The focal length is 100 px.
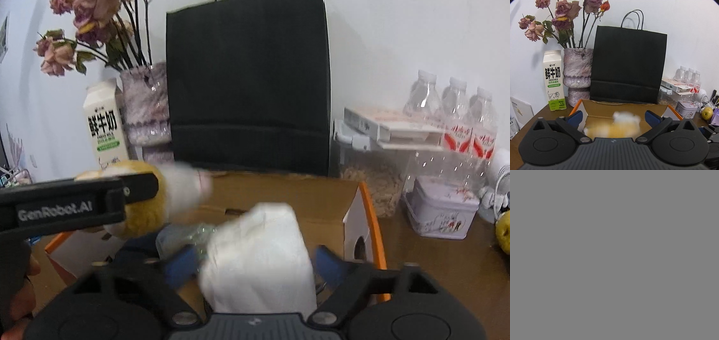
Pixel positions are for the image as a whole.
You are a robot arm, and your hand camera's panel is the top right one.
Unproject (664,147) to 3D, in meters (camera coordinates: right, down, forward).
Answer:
(0.032, 0.038, 0.046)

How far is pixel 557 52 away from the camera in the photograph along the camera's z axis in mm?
308

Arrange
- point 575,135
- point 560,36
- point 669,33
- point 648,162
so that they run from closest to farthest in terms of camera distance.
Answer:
point 648,162 → point 575,135 → point 560,36 → point 669,33

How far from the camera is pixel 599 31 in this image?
296 mm

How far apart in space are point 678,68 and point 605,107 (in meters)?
0.404

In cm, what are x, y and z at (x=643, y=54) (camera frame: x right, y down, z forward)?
(10.0, -11.0, 30.6)

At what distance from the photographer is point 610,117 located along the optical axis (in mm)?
342

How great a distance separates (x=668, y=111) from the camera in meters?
0.322

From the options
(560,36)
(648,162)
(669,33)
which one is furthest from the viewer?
(669,33)

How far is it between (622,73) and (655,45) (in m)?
0.152

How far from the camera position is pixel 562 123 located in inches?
3.08

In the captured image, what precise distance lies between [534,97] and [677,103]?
0.888 metres

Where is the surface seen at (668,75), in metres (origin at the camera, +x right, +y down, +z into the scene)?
(0.275, -0.058, 0.434)

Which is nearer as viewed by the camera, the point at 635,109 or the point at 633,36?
the point at 633,36

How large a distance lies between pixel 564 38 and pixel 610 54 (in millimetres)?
184

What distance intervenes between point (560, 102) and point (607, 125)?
206 millimetres

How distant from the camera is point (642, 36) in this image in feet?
0.946

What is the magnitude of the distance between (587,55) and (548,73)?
6.17 inches

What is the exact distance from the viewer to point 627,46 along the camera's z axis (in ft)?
1.002

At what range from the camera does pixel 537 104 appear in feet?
1.791

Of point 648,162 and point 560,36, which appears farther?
point 560,36

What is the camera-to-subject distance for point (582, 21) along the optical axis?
14.57 inches
